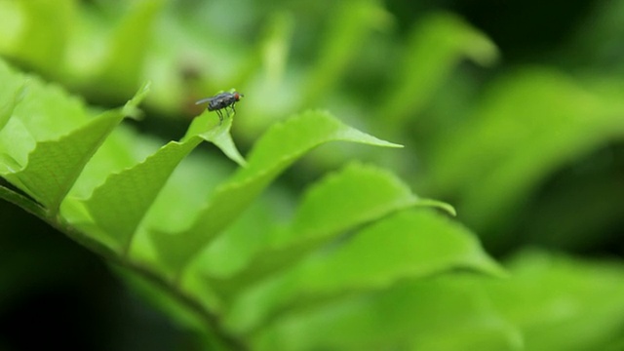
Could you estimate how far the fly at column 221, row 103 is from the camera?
Around 17.0 centimeters
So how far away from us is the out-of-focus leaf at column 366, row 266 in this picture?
Around 20.5 centimeters
